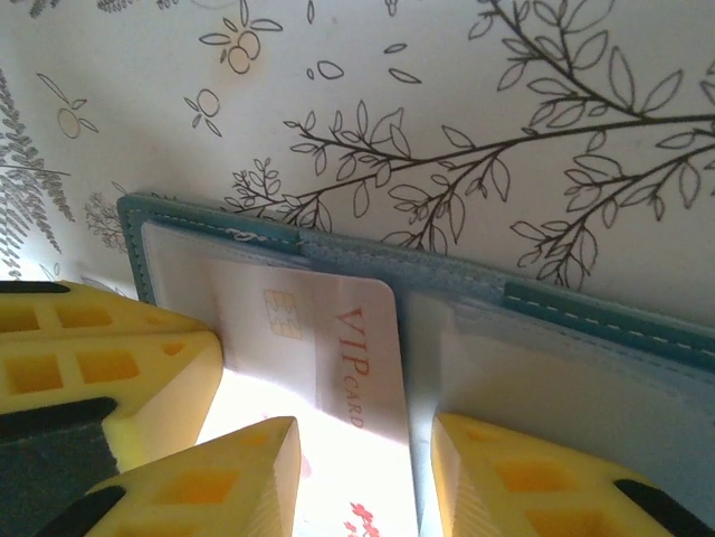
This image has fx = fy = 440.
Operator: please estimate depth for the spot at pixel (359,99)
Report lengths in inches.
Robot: 3.0 inches
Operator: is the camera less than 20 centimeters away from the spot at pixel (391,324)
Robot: yes
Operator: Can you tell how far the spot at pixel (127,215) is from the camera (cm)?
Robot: 11.8 centimeters
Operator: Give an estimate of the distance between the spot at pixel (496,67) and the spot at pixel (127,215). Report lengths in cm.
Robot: 10.0 centimeters
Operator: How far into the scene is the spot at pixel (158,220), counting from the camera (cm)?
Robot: 11.2 centimeters
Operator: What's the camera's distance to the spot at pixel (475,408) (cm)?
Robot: 8.7 centimeters
